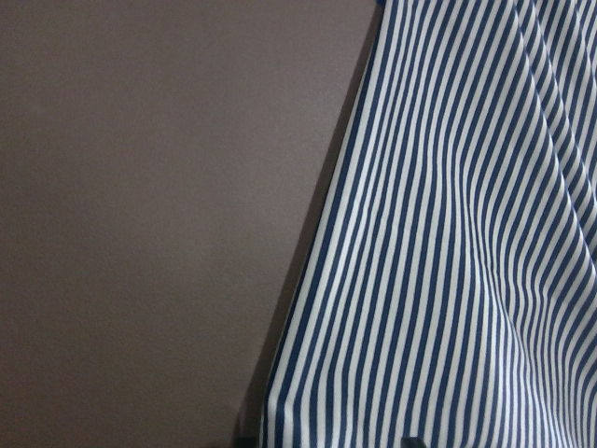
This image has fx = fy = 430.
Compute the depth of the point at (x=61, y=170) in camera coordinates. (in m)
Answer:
0.141 m.
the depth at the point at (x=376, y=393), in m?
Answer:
0.174 m.
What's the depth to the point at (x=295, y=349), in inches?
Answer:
6.6 in.
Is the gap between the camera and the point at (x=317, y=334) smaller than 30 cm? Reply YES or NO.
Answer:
YES.
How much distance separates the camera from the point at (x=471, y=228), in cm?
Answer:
20.7 cm.
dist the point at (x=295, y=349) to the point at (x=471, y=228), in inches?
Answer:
4.1 in.
